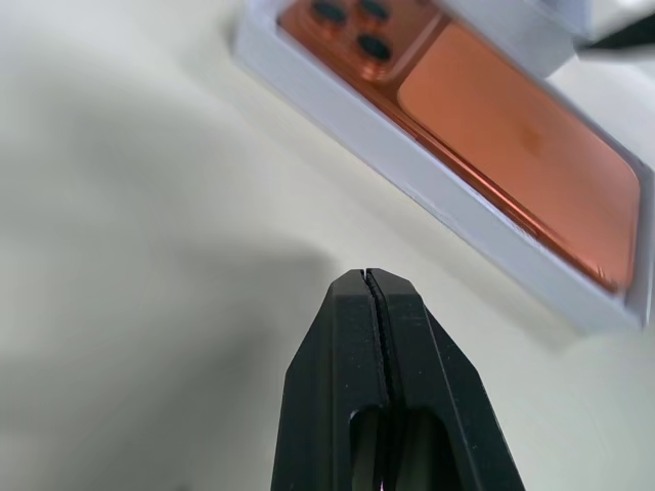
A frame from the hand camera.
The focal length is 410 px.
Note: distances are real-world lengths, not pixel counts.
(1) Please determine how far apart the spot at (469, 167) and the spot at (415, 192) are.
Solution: About 2.2 centimeters.
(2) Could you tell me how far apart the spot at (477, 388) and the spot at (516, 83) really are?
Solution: About 16.5 centimeters.
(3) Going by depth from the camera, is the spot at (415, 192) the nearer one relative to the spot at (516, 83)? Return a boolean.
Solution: True
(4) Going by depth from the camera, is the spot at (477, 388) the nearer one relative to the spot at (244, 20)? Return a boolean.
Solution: True
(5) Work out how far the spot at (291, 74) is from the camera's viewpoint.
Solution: About 14.4 centimeters.
